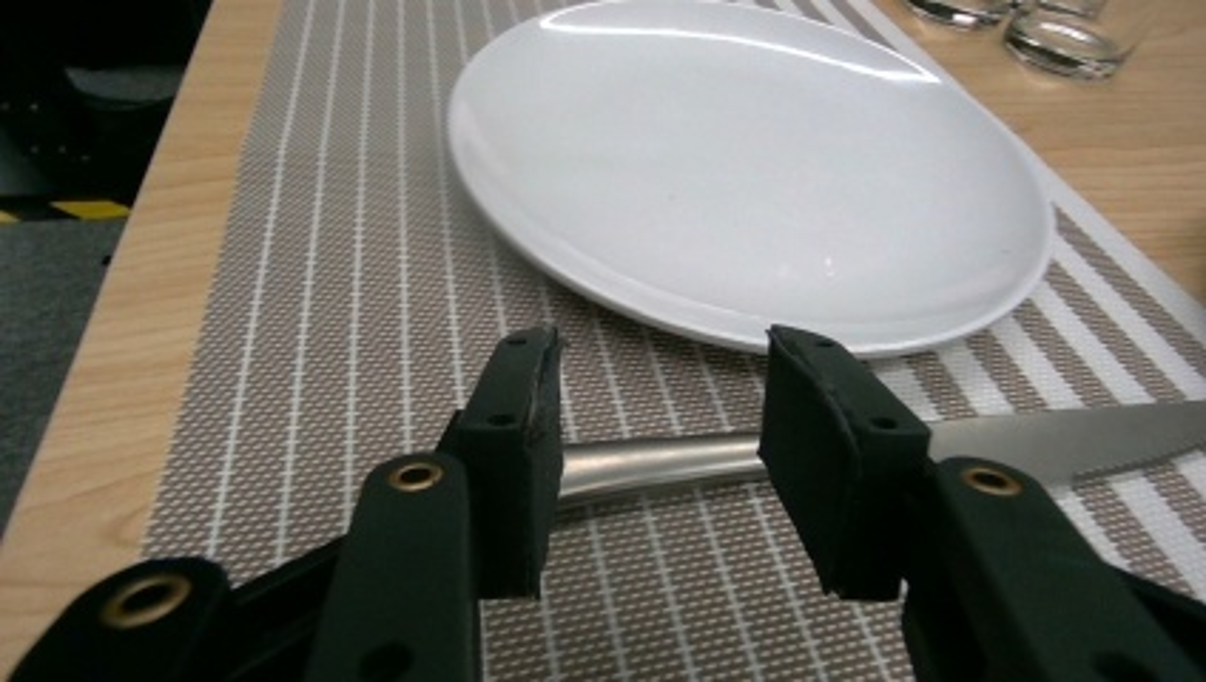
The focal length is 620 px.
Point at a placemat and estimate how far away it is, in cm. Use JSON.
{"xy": [371, 294], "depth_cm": 23.1}
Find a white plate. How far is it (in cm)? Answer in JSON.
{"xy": [721, 163], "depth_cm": 31.8}
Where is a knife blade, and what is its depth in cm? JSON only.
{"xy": [1065, 447], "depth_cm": 22.2}
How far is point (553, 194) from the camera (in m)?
0.265
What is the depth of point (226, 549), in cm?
16.2
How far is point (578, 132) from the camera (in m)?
0.301
